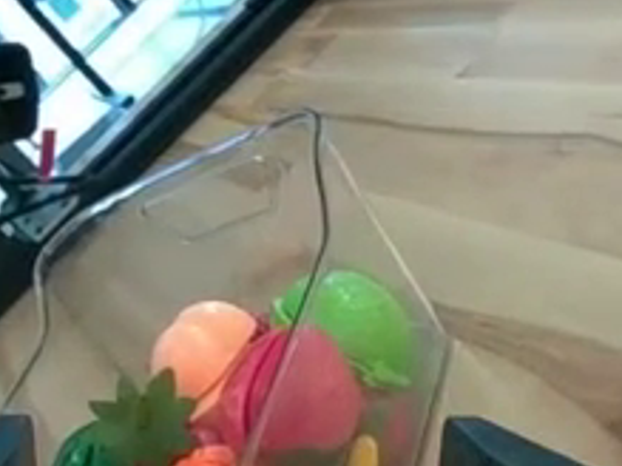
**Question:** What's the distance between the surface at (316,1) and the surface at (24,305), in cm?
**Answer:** I get 36.0 centimeters.

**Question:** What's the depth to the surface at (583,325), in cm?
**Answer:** That's 34.2 centimeters.

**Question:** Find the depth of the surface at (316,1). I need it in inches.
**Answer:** Somewhere near 32.3 inches.

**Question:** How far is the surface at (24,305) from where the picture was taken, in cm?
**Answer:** Close to 71.5 centimeters.

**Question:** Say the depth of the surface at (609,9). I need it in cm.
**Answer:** Depth: 49.6 centimeters.

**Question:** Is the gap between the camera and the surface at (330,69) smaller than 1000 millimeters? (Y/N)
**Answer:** Y.

